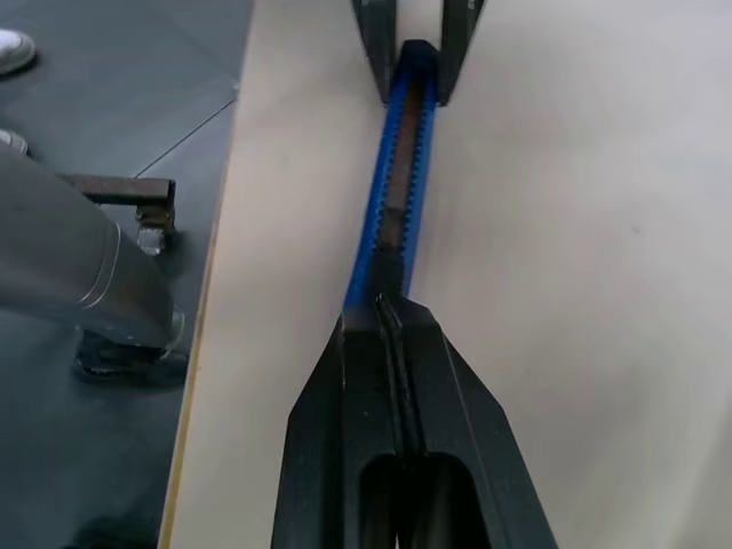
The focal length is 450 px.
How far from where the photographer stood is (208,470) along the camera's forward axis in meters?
0.094

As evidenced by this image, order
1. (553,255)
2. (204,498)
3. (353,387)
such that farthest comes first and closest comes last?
(553,255), (204,498), (353,387)

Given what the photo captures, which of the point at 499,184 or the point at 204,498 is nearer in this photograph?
the point at 204,498

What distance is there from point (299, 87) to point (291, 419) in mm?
103

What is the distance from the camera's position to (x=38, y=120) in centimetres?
88.9

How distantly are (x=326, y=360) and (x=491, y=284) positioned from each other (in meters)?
0.061

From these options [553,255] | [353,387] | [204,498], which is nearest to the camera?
[353,387]

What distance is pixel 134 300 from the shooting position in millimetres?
380

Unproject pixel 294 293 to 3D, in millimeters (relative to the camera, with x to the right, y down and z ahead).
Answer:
(-15, 5, 111)

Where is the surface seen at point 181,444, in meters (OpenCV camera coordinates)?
(-0.038, 0.037, 0.096)

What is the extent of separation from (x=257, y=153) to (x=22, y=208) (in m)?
0.225

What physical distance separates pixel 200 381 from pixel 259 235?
0.038m

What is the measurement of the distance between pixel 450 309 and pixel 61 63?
1143 millimetres

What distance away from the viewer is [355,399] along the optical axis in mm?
63

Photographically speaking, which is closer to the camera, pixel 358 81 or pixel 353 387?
pixel 353 387

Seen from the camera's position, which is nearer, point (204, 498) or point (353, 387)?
point (353, 387)

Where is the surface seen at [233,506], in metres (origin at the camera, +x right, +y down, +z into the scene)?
(-0.026, 0.048, 0.092)

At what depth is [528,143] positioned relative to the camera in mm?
139

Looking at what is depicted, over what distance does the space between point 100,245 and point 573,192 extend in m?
0.321

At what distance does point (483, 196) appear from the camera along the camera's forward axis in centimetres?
12.9

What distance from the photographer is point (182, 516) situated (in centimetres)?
9.0

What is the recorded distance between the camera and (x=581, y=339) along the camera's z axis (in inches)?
4.67

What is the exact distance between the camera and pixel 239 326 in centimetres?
10.6
